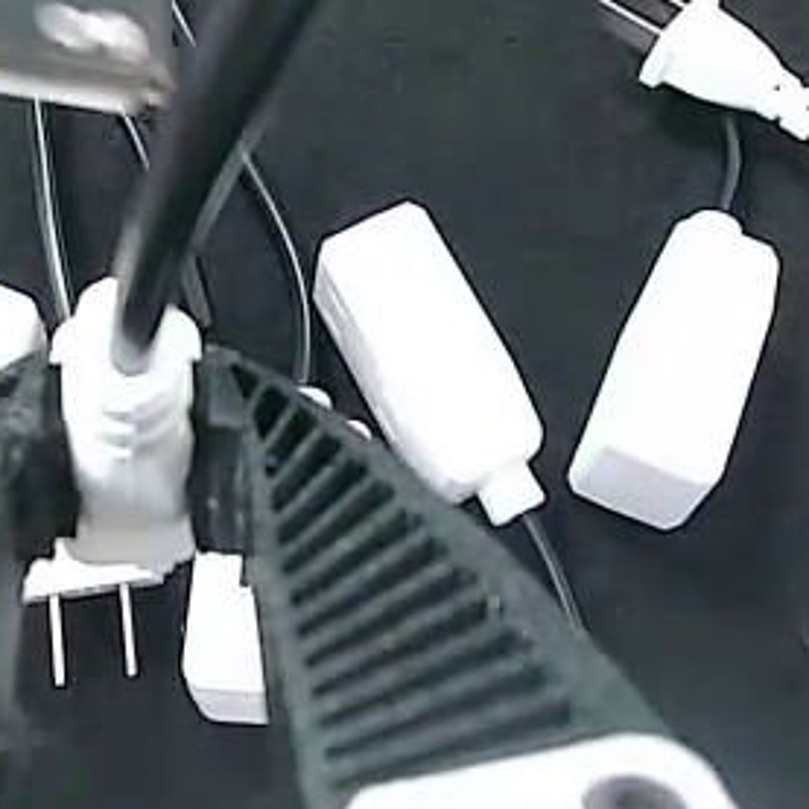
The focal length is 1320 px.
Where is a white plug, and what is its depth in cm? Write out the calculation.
Position in the image: (673, 392)
Opposite edges: (629, 514), (740, 225)
Apparent span = sqrt((740 - 629)**2 + (514 - 225)**2) = 310 px
True span ~ 5.5 cm
Depth = focal length * true span / apparent span = 1320 * 5.5 / 310 = 23.4 cm
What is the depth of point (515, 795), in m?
0.078
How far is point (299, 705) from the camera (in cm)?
8.8
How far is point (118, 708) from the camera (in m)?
0.225
